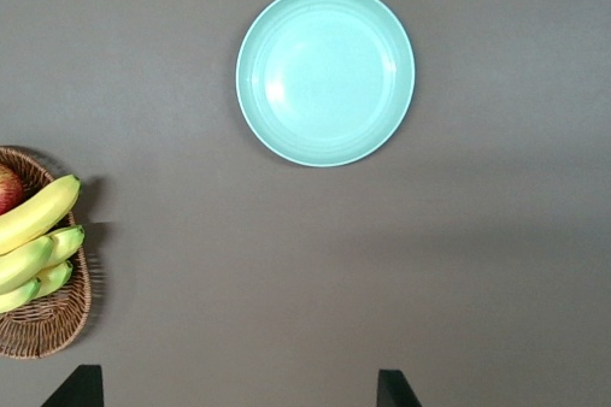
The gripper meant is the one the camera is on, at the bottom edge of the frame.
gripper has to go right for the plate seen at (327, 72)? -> Yep.
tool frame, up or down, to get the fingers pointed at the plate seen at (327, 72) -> Up.
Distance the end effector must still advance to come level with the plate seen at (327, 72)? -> Roughly 0.396 m.
